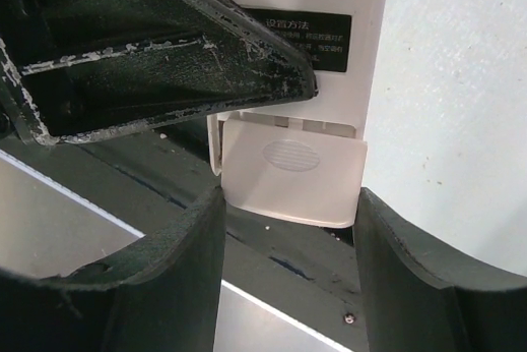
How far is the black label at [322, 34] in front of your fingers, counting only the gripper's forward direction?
1.6 centimeters
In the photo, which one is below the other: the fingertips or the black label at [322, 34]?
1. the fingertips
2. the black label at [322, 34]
1
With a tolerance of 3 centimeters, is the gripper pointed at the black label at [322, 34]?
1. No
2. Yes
1
